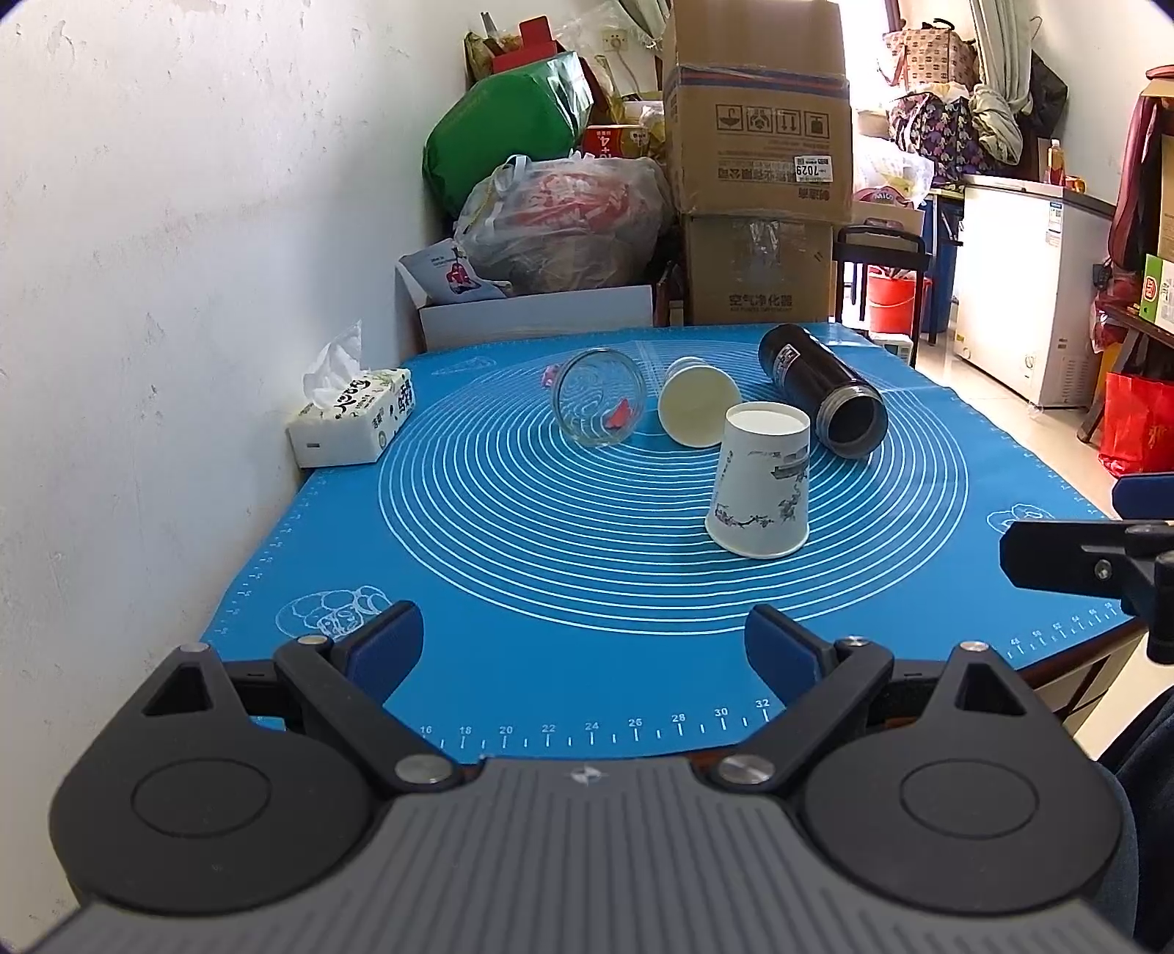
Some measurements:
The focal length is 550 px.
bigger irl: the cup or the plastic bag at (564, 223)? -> plastic bag
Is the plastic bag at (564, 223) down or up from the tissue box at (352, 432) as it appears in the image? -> up
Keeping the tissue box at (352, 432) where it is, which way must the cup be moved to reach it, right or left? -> left
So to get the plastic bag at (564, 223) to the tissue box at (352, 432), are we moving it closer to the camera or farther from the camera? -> closer
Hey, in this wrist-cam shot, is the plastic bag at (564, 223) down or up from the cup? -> up
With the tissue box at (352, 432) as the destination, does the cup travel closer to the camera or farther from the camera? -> farther
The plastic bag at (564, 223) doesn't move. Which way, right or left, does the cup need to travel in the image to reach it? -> left
